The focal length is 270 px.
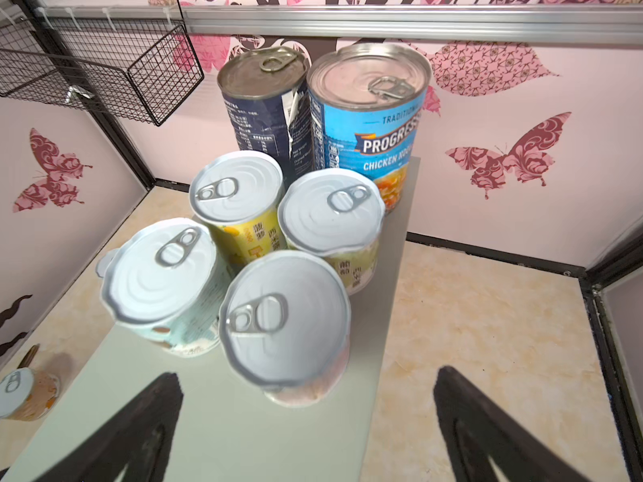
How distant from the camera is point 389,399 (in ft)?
1.612

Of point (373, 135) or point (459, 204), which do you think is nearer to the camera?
point (373, 135)

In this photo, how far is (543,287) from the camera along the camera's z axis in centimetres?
59.0

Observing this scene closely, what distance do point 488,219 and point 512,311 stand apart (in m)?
0.183

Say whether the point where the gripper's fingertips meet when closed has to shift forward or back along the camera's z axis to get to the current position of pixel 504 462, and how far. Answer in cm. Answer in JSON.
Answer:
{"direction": "back", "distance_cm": 2.7}

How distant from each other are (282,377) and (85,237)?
848 mm

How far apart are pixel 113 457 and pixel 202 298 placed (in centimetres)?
10.6

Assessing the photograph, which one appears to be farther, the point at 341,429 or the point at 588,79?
the point at 588,79

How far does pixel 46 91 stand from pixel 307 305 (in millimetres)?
701

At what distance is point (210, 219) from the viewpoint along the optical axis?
7.59 inches

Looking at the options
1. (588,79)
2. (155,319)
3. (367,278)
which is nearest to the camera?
(155,319)

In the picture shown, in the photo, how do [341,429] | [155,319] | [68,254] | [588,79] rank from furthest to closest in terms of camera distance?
[68,254] → [588,79] → [341,429] → [155,319]

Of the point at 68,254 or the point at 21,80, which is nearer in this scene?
the point at 21,80

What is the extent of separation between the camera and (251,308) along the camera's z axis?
156 mm

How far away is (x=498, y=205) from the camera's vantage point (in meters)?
0.589

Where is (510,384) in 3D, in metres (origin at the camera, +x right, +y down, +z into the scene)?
(0.326, 0.231, 0.500)

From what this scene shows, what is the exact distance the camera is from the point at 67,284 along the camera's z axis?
2.252 feet

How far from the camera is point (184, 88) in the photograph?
0.478 meters

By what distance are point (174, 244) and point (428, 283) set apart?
1.781ft

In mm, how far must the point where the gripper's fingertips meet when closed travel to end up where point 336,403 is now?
103

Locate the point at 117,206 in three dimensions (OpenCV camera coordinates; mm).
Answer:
(-610, -98, 770)

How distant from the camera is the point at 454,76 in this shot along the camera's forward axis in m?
0.426

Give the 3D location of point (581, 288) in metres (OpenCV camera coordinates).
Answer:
(0.540, 0.091, 0.603)

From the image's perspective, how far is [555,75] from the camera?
393mm

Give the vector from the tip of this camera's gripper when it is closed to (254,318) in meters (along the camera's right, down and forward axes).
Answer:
(-0.032, -0.005, 0.057)

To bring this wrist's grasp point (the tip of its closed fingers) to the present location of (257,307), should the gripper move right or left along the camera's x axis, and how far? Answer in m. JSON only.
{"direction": "left", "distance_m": 0.031}

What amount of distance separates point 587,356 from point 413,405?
1.066ft
